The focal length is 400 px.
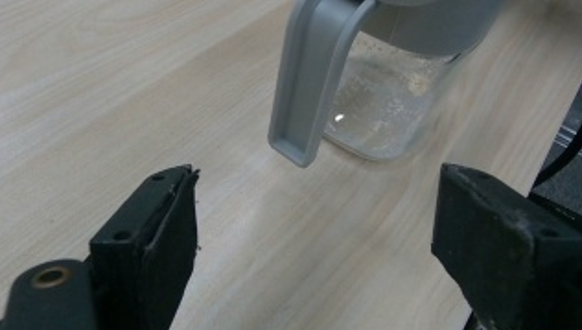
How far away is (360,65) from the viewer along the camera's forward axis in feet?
0.74

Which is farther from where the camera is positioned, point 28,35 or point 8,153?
point 28,35

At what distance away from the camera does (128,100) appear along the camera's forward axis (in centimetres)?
20.9

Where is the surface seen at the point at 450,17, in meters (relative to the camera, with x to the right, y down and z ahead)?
(0.053, -0.050, 0.134)

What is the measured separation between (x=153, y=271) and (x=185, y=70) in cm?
17.6

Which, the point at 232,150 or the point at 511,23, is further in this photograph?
the point at 511,23

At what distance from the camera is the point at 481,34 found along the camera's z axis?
153mm

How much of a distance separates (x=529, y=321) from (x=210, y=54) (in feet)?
0.70

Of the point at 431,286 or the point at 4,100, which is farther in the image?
the point at 4,100

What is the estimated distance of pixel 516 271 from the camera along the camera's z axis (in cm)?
7.1

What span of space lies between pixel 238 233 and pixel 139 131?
2.95 inches

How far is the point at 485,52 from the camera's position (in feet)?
0.89

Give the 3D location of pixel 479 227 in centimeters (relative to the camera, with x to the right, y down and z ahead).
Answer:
(3.8, 1.3, 8.1)

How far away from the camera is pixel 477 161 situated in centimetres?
21.1

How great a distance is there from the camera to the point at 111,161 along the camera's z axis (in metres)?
0.18

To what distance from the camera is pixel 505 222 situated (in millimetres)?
74

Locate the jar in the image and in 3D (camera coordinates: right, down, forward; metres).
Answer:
[393, 93], at (0.055, -0.039, 0.215)

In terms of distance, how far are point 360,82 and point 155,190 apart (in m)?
0.16
